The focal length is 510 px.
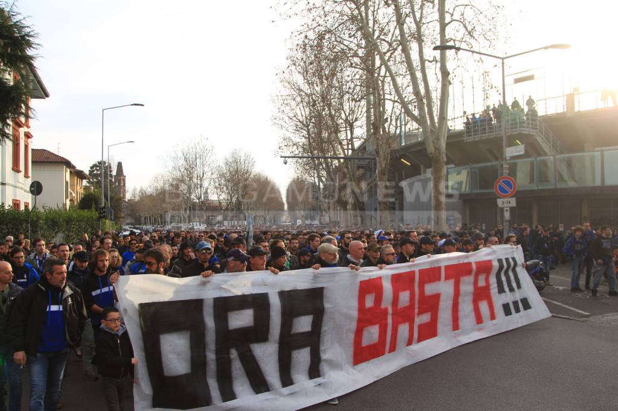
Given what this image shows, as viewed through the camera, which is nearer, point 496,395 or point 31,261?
point 496,395

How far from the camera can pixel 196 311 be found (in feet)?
16.2

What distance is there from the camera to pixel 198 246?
287 inches

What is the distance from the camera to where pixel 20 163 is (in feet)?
98.2

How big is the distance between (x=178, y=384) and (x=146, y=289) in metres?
0.91

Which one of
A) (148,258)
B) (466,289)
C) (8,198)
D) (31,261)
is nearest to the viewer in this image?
(148,258)

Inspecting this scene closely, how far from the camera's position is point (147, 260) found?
593cm

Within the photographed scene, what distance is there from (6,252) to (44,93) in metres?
26.6

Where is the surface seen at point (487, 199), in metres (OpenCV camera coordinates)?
(11.44, -0.37, 33.03)

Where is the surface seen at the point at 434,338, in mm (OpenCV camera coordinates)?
(1726, 1825, 7062)

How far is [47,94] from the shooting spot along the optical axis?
34375 mm

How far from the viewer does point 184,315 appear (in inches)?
192

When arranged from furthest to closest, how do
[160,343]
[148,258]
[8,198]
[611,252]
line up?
[8,198] → [611,252] → [148,258] → [160,343]

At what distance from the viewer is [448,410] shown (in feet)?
16.2

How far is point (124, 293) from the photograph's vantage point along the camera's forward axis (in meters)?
4.67

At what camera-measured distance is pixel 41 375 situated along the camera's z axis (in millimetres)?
4566

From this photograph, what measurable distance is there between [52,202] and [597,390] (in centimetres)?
5908

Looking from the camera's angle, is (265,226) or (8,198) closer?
(8,198)

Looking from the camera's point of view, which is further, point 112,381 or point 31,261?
point 31,261

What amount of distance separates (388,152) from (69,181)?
47.9m

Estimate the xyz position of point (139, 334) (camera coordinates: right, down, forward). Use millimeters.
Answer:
(-1530, 1166, 4637)

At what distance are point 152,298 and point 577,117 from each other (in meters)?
34.3

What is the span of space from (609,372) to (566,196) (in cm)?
2273
